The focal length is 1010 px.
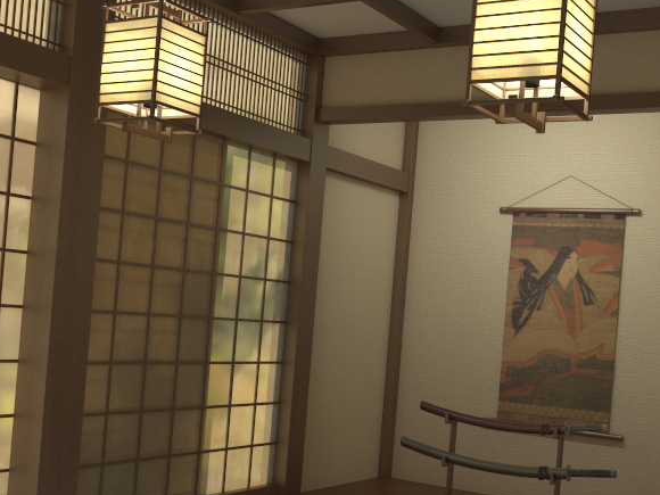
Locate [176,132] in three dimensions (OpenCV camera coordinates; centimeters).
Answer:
(-46, -35, 306)

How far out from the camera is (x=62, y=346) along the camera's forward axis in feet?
14.8

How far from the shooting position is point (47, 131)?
15.0 ft

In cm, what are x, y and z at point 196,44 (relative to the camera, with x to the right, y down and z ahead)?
(-40, -60, 300)

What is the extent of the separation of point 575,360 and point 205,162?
9.44 ft

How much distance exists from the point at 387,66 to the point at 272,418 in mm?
2245

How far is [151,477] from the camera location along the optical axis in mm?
5211

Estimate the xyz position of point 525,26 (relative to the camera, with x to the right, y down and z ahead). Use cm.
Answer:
(43, -49, 230)

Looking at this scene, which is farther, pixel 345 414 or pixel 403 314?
pixel 403 314

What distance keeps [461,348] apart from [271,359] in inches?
65.4

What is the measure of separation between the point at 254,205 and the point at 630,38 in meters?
2.25

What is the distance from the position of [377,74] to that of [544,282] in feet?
6.17

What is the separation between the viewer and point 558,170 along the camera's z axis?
695 centimetres

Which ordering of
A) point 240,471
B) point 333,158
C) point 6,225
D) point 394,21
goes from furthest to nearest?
point 333,158 → point 240,471 → point 394,21 → point 6,225

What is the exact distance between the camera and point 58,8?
4.57 meters

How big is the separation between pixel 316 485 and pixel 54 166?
307 cm

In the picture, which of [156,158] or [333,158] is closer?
[156,158]

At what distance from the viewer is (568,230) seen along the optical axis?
270 inches

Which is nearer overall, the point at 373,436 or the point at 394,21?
the point at 394,21

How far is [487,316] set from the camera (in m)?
7.10

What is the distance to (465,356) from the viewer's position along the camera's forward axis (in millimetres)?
7152

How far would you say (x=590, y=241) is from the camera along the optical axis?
676 cm

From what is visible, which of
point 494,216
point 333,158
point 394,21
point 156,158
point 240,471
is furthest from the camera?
point 494,216
